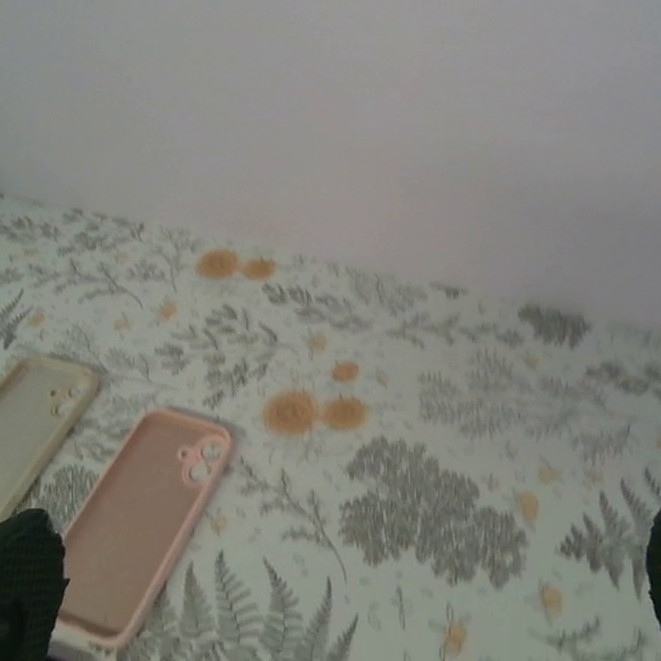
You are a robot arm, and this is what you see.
To be level with the pink phone case near x=128, y=530, the gripper must still advance 0.220 meters.
The side-to-side move that centers the gripper on the pink phone case near x=128, y=530 is 0.153 meters to the left.
